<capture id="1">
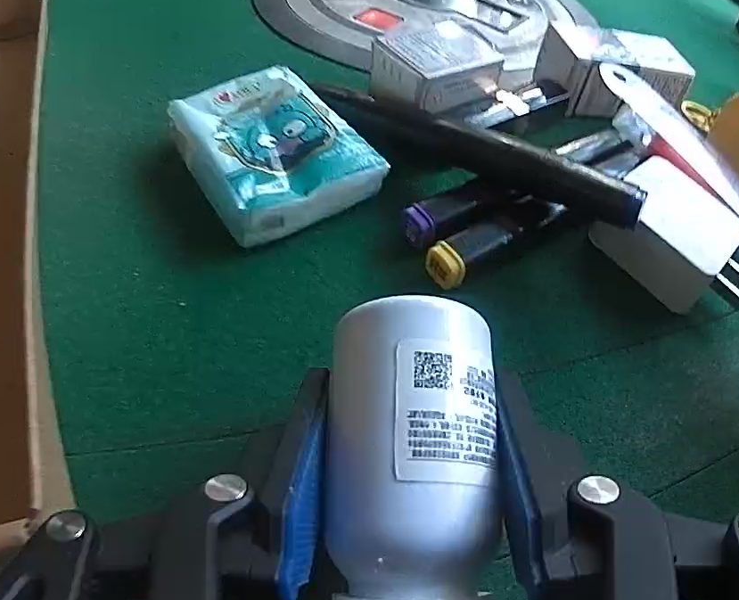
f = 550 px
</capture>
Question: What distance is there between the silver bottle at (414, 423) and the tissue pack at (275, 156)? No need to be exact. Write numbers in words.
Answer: Eleven centimetres

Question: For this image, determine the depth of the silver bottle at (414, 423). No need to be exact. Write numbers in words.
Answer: Nine centimetres

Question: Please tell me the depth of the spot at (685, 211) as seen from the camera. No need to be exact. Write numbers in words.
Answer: Seventeen centimetres

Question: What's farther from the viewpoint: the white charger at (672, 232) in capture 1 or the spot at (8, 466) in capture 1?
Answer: The white charger at (672, 232) in capture 1

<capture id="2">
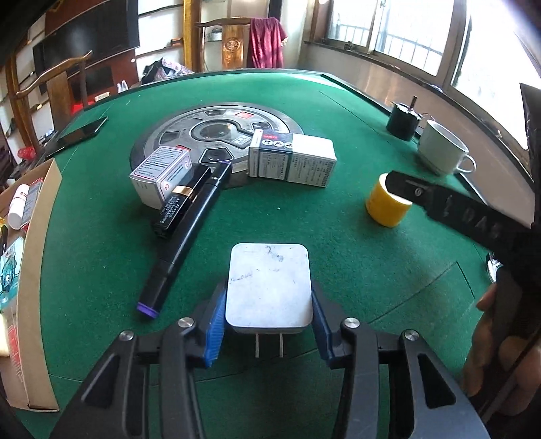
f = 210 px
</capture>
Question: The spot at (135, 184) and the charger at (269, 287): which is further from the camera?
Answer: The spot at (135, 184)

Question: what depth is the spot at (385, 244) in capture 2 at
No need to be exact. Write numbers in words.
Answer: Sixteen centimetres

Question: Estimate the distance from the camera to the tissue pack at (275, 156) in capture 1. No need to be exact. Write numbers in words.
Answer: Seventeen centimetres

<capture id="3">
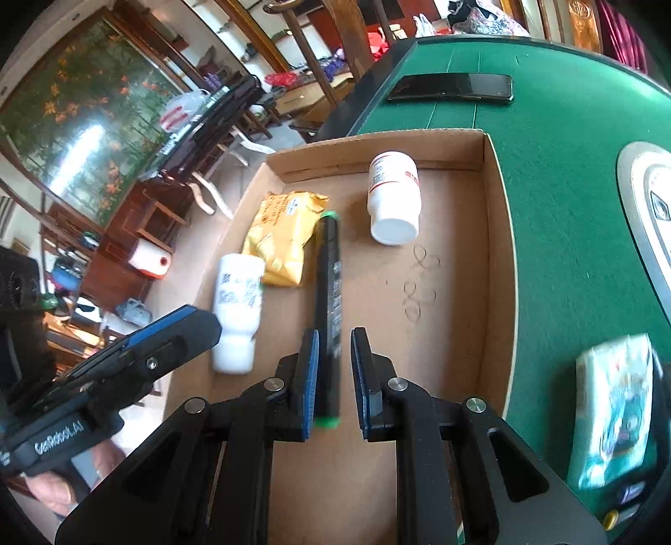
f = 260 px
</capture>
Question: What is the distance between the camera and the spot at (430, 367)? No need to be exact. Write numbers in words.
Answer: Twelve centimetres

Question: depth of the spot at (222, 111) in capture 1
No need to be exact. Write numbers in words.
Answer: Nineteen centimetres

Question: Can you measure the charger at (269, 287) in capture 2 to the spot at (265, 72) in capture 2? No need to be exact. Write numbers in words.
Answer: Sixty-three centimetres

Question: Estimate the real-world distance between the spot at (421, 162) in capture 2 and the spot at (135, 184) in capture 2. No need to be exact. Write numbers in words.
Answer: Thirty-eight centimetres

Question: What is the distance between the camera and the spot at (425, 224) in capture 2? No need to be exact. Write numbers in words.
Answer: Eighteen centimetres

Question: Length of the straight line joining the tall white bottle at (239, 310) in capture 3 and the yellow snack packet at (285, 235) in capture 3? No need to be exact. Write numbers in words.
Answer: Six centimetres

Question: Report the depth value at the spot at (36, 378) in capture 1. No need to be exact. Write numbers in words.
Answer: Eleven centimetres

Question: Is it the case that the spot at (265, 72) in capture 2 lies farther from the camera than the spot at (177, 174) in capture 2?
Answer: Yes

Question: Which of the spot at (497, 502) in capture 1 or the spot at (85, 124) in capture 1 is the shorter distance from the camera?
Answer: The spot at (497, 502) in capture 1

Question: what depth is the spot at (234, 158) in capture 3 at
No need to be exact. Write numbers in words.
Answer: Two hundred twenty-eight centimetres

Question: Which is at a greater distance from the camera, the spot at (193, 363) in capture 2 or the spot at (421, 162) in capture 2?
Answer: The spot at (421, 162) in capture 2

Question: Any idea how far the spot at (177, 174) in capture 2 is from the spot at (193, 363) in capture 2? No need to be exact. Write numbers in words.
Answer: Fourteen centimetres

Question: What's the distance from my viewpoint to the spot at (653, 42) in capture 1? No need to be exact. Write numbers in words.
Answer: Twenty-three centimetres

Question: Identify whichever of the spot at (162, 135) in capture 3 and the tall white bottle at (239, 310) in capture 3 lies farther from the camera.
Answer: The spot at (162, 135) in capture 3

